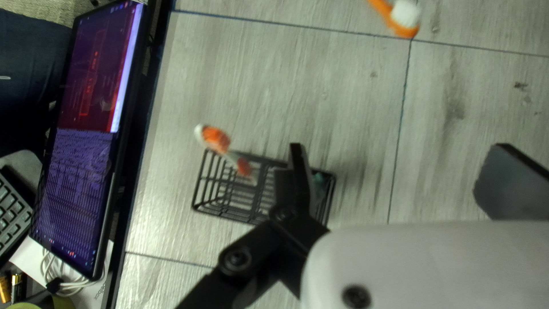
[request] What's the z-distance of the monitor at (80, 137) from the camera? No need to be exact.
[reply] About 43 centimetres
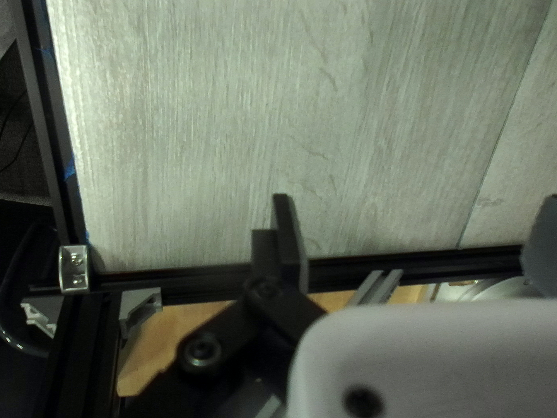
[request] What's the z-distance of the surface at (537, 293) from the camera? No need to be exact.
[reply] About 39 centimetres
